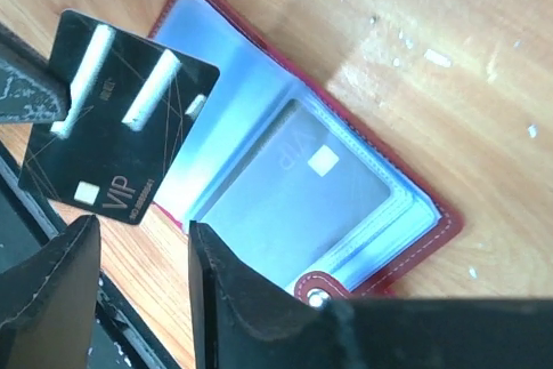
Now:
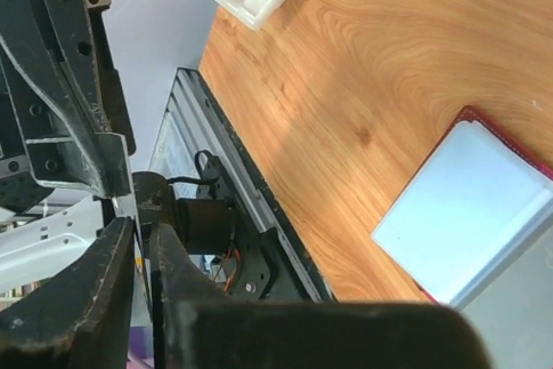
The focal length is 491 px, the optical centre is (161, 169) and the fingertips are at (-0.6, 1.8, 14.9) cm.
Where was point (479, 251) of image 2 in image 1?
[213, 153]
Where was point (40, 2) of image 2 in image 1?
out of view
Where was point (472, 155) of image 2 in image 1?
[197, 37]
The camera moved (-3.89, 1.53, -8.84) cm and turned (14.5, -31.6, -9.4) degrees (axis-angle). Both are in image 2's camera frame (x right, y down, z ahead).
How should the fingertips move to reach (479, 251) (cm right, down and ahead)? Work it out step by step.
In image 1: (213, 153)
Lens distortion: small
Without the rotation = (213, 153) rotated by (-14.5, 31.6, 9.4) degrees = (538, 334)
Shift in y = 334 - 251 = 83 px
Pixels from centre = 334 - 169 = 165 px
Depth = (focal length × move down - pixels from centre × move ahead) / shift = (491 × 1.53 - 165 × (-8.84)) / 83 = (751.23 - (-1458.6)) / 83 = 2209.83 / 83 = 26.6 cm
Right of the camera ≈ 17.5 cm
Down from the camera ≈ 4.4 cm
From the fingertips = (right, down, depth) - fingertips = (17.5, 4.4, 26.6) - (-0.6, 1.8, 14.9) = (18.1, 2.6, 11.7) cm
If I closed now, would that point be between the fingertips? no
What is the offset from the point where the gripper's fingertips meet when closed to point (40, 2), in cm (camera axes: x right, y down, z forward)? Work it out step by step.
In image 1: out of view, so can't triangulate
Estimated depth ≈ 24.4 cm
Right of the camera = (x - centre x) × depth / focal length = (40 - 161) × 24.4 / 491 = -6.0 cm
Down from the camera = (y - centre y) × depth / focal length = (2 - 169) × 24.4 / 491 = -8.3 cm
From the fingertips = (right, down, depth) - fingertips = (-6.0, -8.3, 24.4) - (-0.6, 1.8, 14.9) = (-5.4, -10.1, 9.5) cm
If I closed now, would that point be between the fingertips? no
